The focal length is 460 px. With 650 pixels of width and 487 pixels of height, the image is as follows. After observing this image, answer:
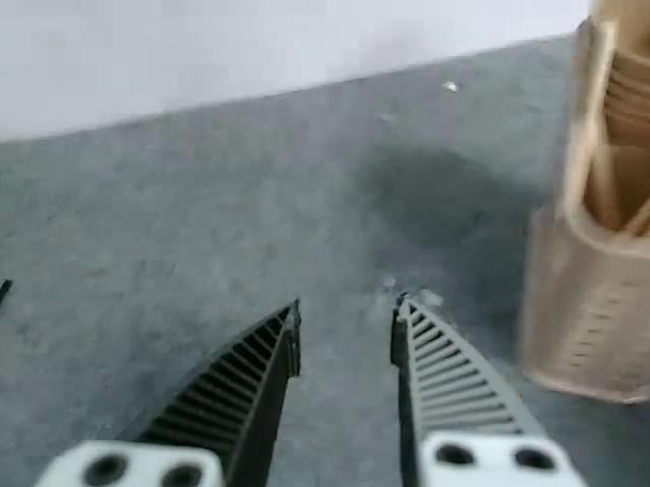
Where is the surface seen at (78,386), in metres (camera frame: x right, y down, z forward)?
(-0.187, 0.108, 0.352)

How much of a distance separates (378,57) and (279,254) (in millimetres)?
243

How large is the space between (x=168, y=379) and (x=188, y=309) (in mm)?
56

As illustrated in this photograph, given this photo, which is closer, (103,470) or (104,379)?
(103,470)

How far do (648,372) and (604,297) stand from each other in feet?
0.252

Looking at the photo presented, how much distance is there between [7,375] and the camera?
372 millimetres

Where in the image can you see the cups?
(624, 70)

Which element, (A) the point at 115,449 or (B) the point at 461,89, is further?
(B) the point at 461,89

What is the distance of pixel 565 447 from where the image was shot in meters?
0.257

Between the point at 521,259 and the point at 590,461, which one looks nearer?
the point at 590,461

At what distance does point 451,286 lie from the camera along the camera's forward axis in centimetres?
32.8

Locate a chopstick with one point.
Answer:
(591, 112)

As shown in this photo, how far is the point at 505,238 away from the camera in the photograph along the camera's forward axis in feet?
1.121

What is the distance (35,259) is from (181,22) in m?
0.266

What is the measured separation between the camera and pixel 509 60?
0.450 metres

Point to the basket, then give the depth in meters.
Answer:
(587, 295), 0.200 meters

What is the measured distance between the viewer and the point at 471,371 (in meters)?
0.096

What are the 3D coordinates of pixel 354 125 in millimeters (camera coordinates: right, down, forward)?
(28, -115, 448)

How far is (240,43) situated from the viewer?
46.4cm

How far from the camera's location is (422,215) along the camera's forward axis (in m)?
0.370
